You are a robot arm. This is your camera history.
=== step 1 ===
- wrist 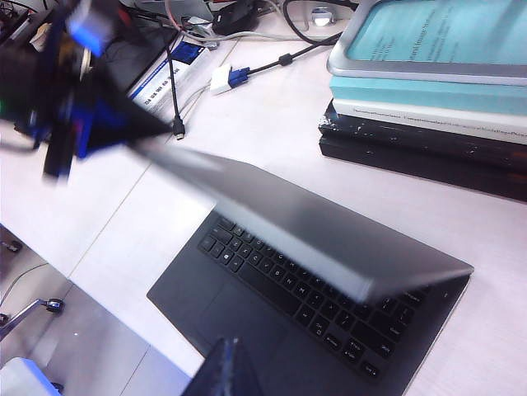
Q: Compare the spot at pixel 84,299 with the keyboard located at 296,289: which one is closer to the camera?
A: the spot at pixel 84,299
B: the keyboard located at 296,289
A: B
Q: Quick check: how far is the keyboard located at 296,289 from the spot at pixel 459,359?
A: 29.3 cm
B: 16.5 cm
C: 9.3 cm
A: B
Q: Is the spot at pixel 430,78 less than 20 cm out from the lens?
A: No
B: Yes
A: A
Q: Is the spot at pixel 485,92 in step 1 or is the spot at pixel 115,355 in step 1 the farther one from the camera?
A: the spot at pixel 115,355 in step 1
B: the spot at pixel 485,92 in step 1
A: A
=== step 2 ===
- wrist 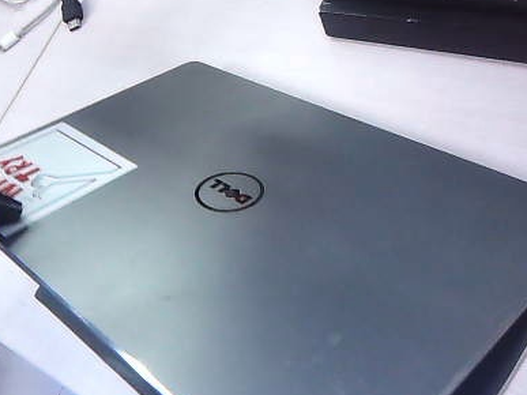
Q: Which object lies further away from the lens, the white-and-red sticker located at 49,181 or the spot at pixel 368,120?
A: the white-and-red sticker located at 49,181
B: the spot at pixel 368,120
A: B
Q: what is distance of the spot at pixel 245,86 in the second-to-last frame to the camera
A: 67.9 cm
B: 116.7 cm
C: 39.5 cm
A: A
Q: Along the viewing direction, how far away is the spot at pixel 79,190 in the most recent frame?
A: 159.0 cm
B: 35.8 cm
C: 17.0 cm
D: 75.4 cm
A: B
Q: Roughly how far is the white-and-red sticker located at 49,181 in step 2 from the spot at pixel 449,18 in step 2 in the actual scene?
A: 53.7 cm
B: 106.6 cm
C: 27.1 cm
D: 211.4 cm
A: C
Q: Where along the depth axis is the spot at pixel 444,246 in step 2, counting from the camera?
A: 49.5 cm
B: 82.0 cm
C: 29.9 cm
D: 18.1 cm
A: C
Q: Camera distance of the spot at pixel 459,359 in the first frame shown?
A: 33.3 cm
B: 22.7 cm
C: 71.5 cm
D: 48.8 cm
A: A
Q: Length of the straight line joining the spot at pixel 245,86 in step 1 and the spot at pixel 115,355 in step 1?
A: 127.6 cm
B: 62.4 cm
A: A
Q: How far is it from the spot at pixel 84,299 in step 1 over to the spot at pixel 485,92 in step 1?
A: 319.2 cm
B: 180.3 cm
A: B
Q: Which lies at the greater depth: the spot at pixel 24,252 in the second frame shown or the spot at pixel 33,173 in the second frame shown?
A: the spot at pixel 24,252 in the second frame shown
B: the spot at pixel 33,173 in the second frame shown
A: B
